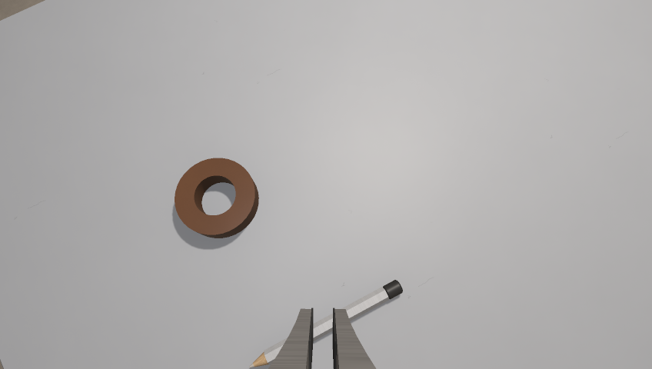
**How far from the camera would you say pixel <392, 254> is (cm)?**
28.2 cm

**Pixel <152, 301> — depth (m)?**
0.268 m

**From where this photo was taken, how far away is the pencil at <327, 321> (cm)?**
25.7 cm

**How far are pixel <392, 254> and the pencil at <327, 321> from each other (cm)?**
7.3 cm

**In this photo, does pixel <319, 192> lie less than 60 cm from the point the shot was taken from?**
Yes

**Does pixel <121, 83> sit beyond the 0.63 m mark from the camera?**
No

